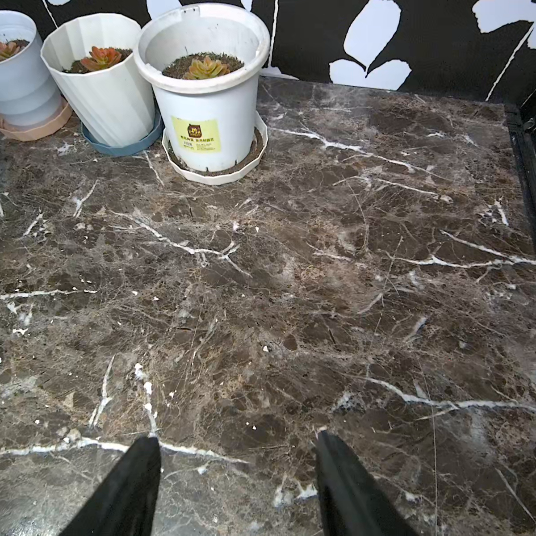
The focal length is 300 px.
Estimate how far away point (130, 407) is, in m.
0.327
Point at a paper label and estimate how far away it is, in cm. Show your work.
Position in the image: (197, 135)
Edge pixels: (175, 133), (218, 137)
Size in the image = √((218 - 175)² + (137 - 133)²) = 43 px
Real size ≈ 6.0 cm
Depth = focal length × real size / size in the image = 300 × 6.0 / 43 = 41.9 cm
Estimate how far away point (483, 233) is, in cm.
40.7
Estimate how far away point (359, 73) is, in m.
0.555
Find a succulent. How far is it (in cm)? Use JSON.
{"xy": [102, 58], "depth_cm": 42.9}
